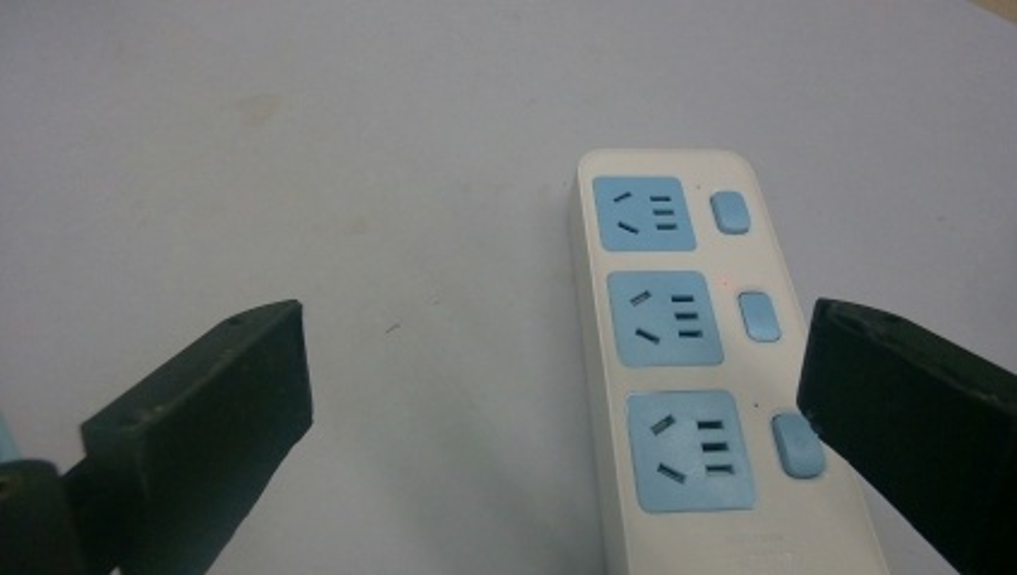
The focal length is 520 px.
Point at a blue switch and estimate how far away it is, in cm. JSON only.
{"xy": [799, 446], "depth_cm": 15.0}
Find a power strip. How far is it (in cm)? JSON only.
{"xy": [732, 497], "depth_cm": 14.4}
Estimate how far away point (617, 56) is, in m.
0.276
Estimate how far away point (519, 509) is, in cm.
16.8
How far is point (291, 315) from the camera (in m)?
0.085
